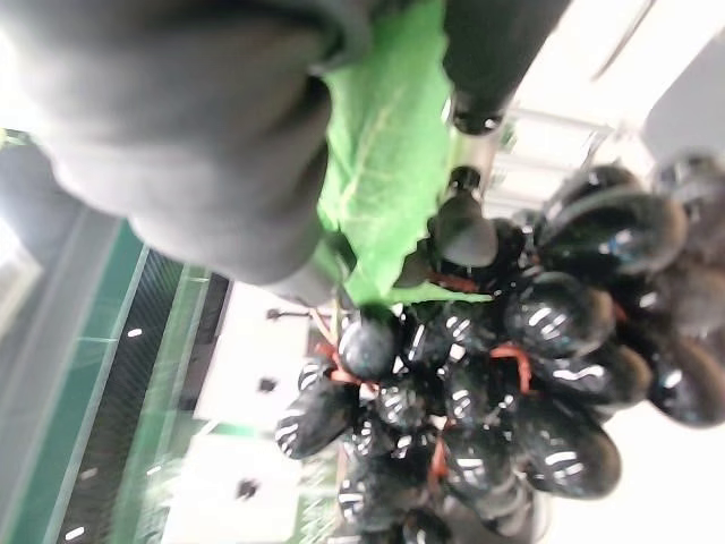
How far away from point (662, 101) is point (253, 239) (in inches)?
30.99

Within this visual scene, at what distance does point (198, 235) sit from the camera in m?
0.063

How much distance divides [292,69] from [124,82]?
0.84 inches

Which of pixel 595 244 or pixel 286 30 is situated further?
pixel 595 244

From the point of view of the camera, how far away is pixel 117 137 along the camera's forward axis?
0.153 feet

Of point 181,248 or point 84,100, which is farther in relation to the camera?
point 181,248

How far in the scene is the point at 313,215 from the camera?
7.2 cm

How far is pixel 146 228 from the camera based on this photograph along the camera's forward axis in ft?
0.207

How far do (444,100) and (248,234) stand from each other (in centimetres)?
5.0

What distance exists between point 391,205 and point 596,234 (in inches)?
2.19

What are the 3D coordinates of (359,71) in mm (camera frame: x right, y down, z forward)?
(3, -45, 75)

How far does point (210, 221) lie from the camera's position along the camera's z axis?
0.197 feet

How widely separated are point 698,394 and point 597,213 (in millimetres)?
54

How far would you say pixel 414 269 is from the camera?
0.107 meters

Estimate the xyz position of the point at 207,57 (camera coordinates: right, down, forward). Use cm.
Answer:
(-1.7, -2.8, 4.3)

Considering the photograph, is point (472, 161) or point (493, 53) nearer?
point (493, 53)

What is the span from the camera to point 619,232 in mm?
92

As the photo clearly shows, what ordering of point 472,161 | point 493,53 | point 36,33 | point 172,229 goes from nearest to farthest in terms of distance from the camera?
point 36,33, point 172,229, point 493,53, point 472,161

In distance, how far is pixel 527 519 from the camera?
14.0cm

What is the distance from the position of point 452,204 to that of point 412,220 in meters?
0.020

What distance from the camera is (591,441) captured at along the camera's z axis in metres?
0.095

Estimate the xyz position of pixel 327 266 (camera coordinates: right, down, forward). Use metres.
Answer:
(-0.005, -0.006, 0.093)

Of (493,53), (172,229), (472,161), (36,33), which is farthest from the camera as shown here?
(472,161)
